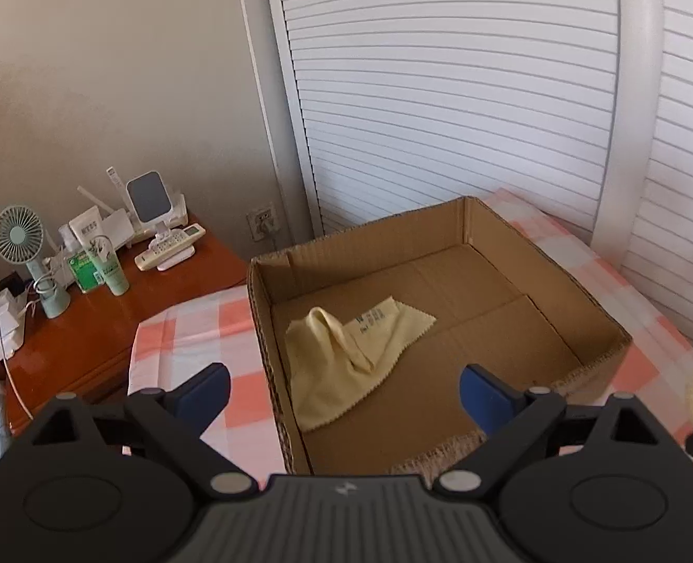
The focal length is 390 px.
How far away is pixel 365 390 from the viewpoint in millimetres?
299

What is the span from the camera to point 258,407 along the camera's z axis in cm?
33.0

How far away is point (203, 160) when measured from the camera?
0.86 meters

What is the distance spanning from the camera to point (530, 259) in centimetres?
33.7

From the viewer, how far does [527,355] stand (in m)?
0.31

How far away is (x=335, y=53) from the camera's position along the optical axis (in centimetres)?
68.4

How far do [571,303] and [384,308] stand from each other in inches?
6.96

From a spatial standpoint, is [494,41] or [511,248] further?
[494,41]

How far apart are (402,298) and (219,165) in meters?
0.69

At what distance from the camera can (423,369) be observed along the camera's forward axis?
12.54 inches

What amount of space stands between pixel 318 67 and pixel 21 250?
693mm

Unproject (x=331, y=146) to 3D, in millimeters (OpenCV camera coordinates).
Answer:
(-34, -312, 864)

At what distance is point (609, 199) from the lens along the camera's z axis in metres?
0.39

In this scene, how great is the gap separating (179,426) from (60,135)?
83.3cm

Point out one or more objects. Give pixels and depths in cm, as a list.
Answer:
- yellow cloth (345, 359): 31.9 cm

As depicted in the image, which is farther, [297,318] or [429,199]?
[429,199]

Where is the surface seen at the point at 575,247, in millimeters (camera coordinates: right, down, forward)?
(289, -42, 431)
